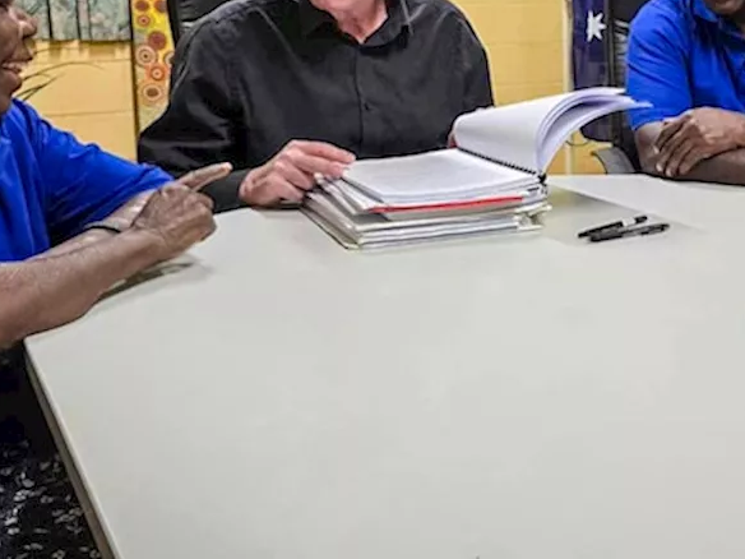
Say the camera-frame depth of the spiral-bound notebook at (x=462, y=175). Estimated at 1.93 m.
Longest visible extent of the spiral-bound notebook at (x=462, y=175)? close to 0.45 m
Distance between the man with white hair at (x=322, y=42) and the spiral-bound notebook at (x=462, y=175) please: Around 0.46 m.
